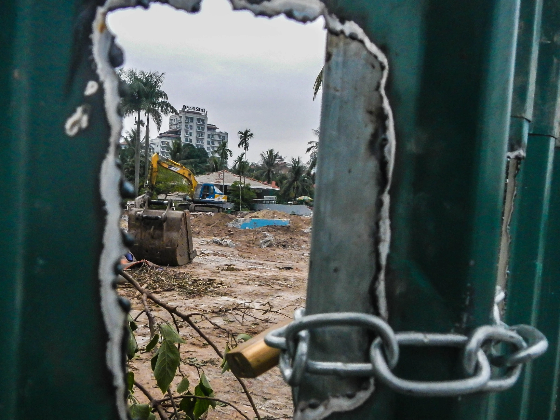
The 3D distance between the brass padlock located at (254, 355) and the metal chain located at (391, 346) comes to 4 inches.
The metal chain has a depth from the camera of 16 inches.
